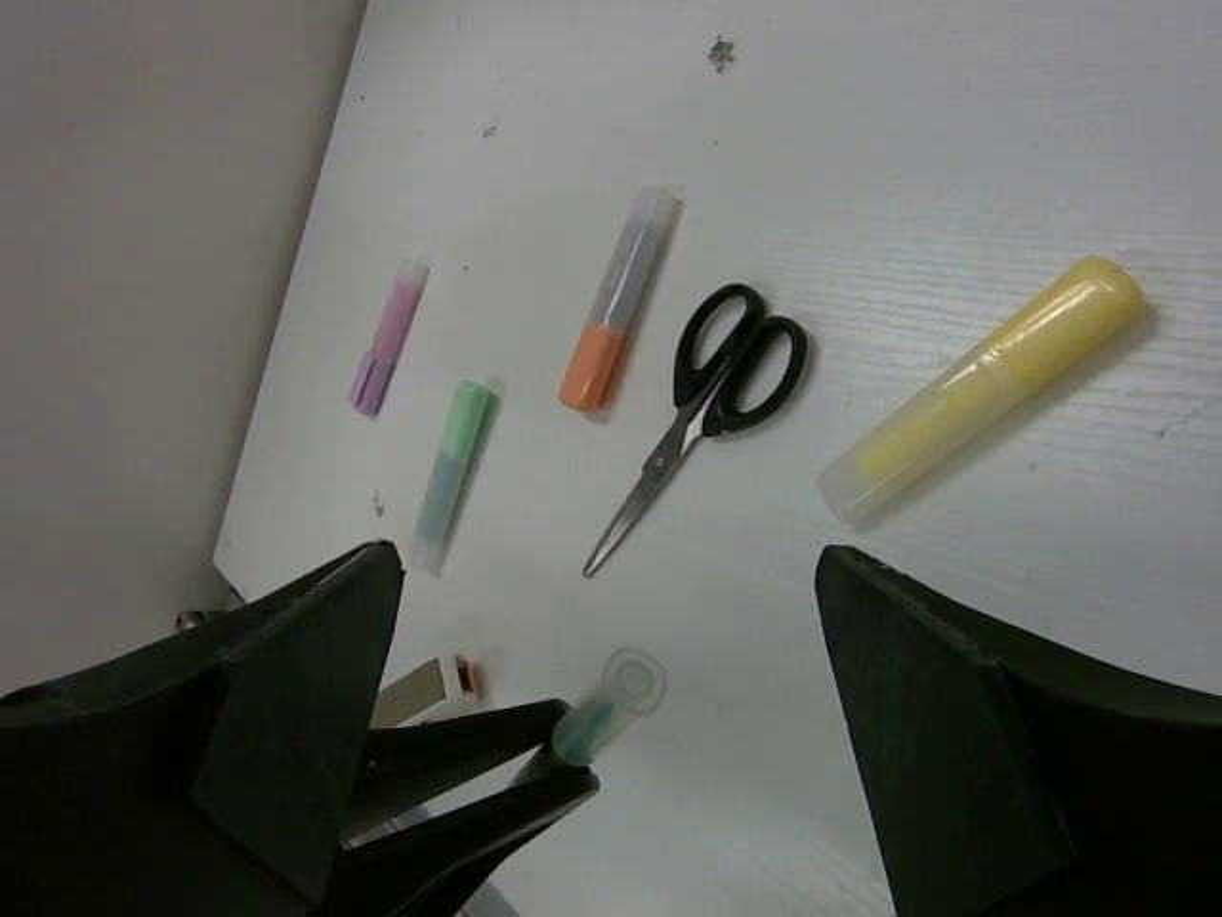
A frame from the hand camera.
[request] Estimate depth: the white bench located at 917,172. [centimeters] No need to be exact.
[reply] Approximately 29 cm.
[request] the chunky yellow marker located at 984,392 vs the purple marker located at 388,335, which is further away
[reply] Farther: the purple marker
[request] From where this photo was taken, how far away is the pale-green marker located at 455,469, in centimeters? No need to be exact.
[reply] It's about 45 cm away.
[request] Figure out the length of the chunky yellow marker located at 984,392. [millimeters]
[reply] Estimated 117 mm.
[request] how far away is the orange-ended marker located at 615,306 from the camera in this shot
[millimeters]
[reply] Close to 375 mm.
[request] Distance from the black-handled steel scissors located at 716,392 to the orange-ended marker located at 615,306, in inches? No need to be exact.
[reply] Somewhere around 3 in.
